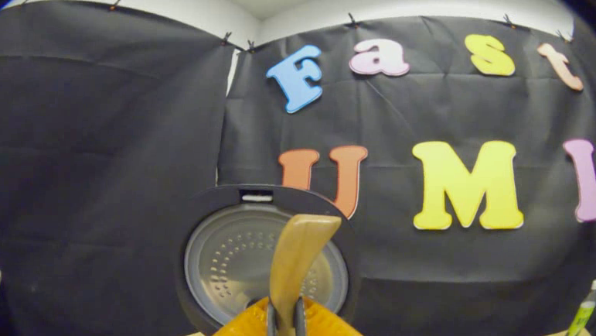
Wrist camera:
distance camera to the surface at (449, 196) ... 0.655 m
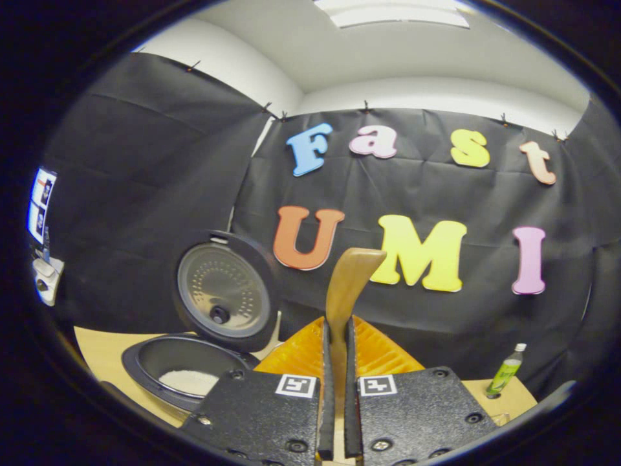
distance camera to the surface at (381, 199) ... 0.835 m
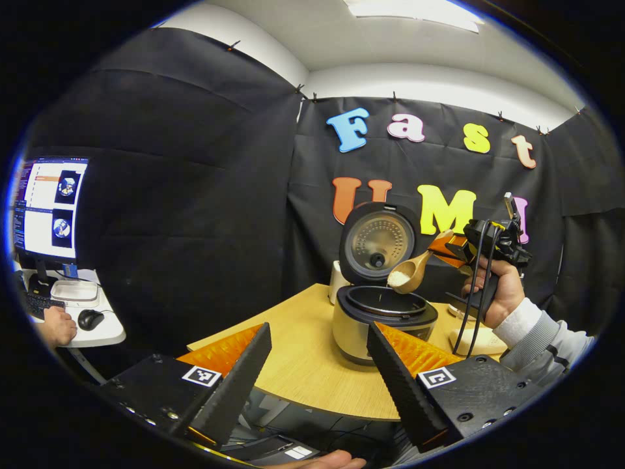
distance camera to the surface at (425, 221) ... 1.014 m
